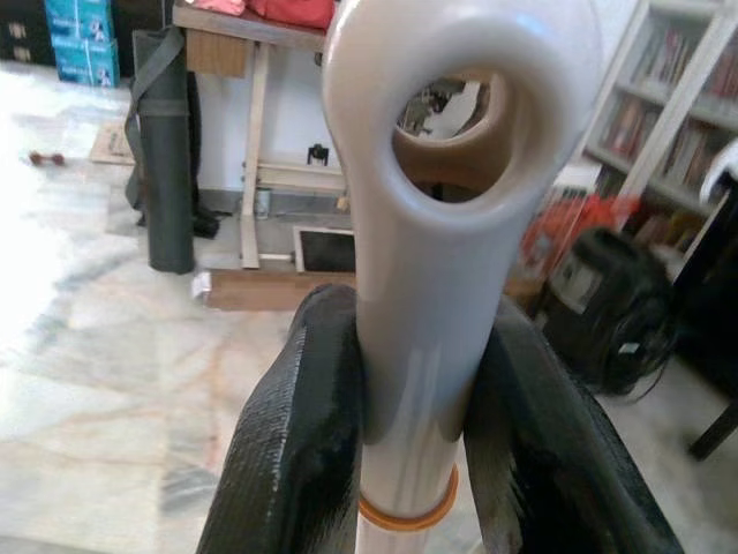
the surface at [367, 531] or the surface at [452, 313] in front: The surface at [452, 313]
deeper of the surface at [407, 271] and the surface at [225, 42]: The surface at [225, 42]
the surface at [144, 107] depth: 1117 millimetres
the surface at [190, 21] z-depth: 963 millimetres
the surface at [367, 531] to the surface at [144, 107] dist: 1243 millimetres
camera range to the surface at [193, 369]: 1082 millimetres
